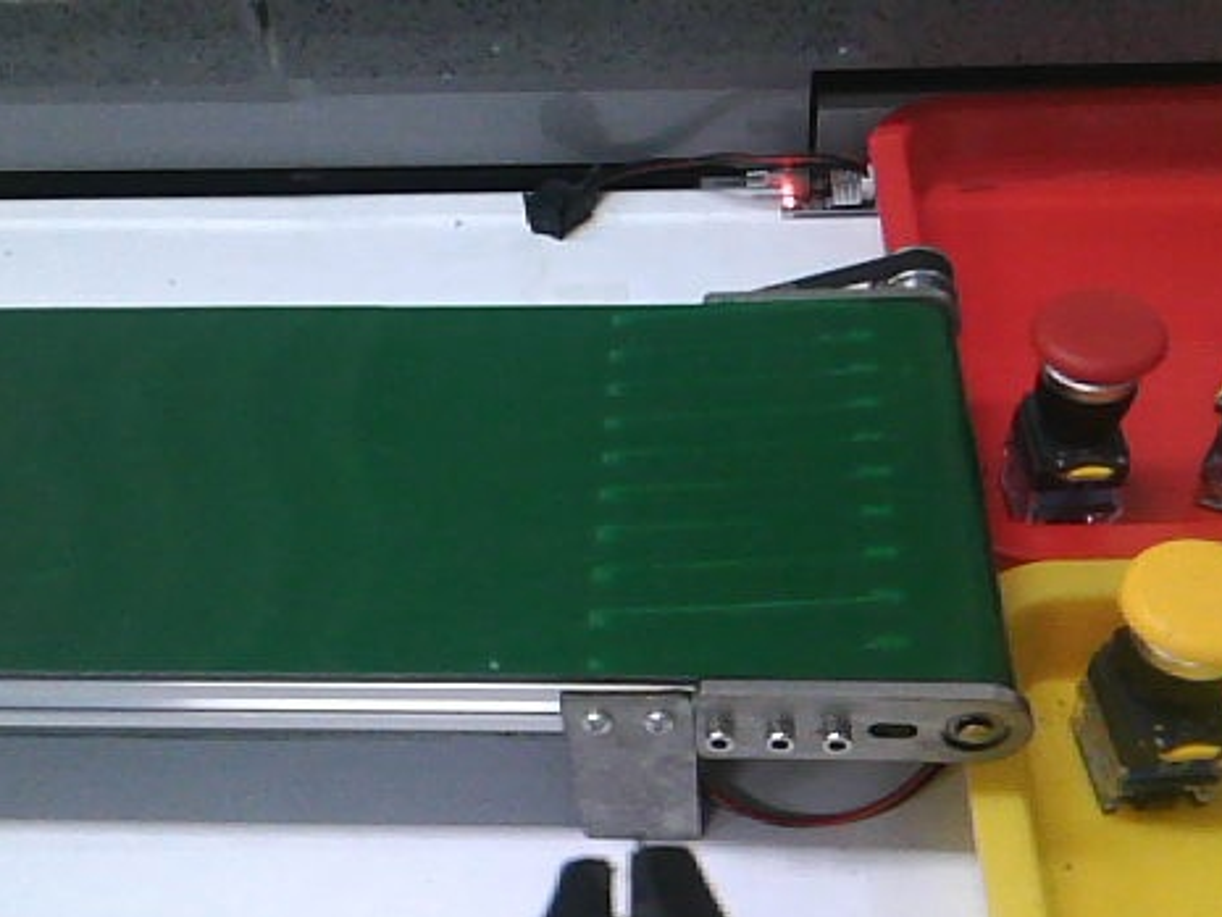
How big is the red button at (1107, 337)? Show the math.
True span ≈ 3.6 cm
Edge pixels: (1034, 337), (1165, 337)
Apparent span = 1165 - 1034 = 131 px
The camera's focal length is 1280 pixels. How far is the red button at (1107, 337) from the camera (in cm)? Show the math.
Distance = focal length * true span / apparent span = 1280 * 3.6 / 131 = 35.2 cm
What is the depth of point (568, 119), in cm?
55.9
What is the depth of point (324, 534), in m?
0.355
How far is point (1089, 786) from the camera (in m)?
0.362
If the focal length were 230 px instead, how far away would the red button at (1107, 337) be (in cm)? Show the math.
Distance = focal length * true span / apparent span = 230 * 3.6 / 131 = 6.3 cm
